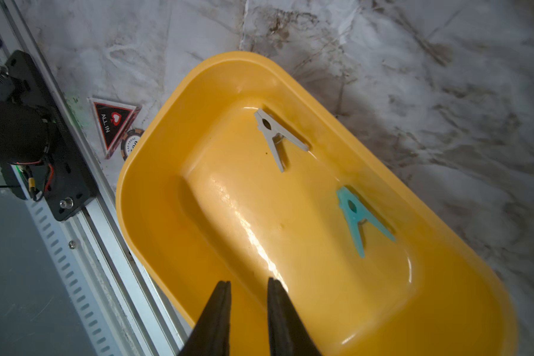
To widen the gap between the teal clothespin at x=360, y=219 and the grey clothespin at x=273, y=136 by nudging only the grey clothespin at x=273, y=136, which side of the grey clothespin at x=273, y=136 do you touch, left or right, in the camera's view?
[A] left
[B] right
B
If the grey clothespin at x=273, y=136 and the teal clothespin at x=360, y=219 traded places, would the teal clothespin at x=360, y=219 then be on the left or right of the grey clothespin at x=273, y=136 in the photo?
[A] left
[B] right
A
